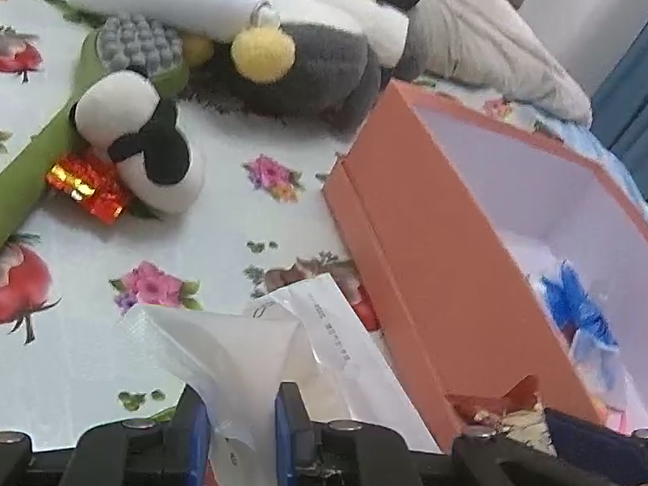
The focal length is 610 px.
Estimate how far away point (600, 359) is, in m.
0.45
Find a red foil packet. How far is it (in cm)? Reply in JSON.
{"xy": [87, 178], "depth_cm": 38.3}
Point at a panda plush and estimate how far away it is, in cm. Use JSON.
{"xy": [148, 145], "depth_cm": 37.5}
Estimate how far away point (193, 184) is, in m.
0.40
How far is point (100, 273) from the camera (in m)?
0.37
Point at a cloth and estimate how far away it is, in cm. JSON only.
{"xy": [83, 266], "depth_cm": 36.6}
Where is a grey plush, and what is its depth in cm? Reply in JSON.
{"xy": [309, 60], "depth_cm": 50.6}
